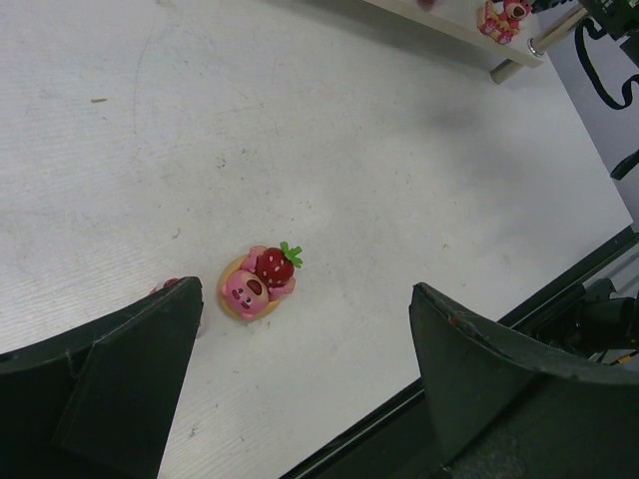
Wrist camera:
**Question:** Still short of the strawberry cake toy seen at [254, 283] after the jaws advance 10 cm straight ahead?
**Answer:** no

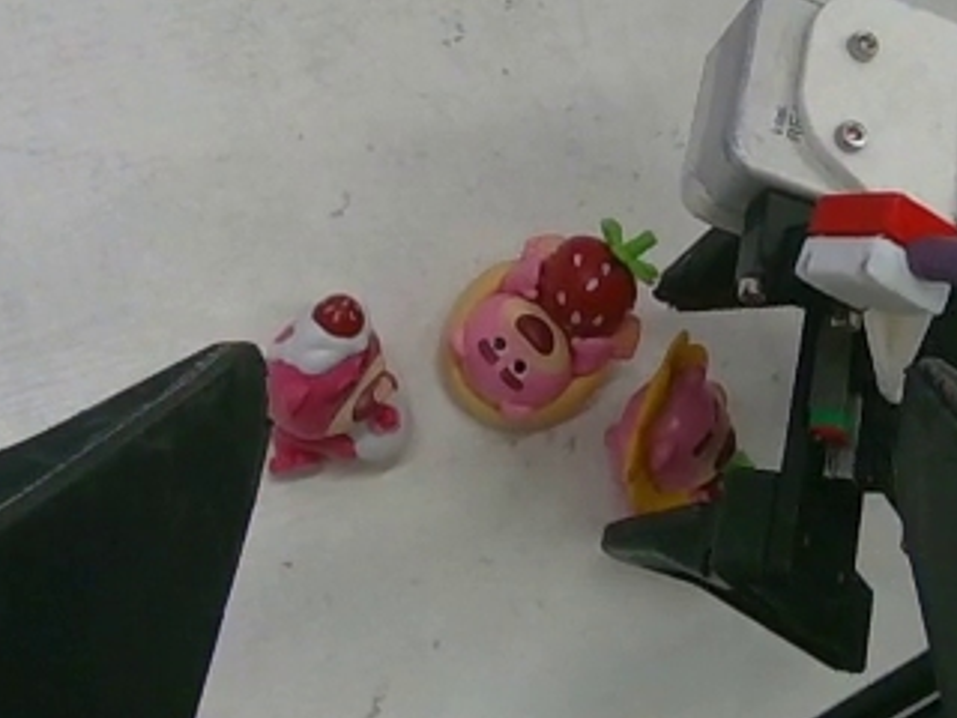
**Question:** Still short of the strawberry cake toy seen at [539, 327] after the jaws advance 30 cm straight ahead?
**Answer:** no

